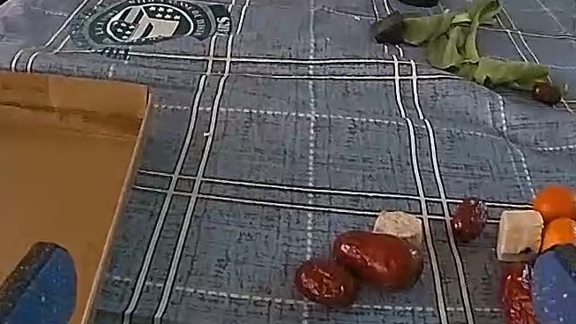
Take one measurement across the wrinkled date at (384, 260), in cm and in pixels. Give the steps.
Physical size ≈ 4.7 cm
Edge pixels: (332, 245), (421, 271)
Size in pixels = √((421 − 332)² + (271 − 245)²) = 93 px
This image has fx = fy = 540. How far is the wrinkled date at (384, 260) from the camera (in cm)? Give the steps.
Depth = focal length × physical size ÷ size in pixels = 540 × 4.7 ÷ 93 = 27.3 cm
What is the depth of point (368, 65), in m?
0.458
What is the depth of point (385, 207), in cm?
32.1
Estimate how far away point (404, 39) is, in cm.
51.8
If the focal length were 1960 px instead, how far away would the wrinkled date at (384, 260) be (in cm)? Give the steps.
Depth = focal length × physical size ÷ size in pixels = 1960 × 4.7 ÷ 93 = 99.1 cm
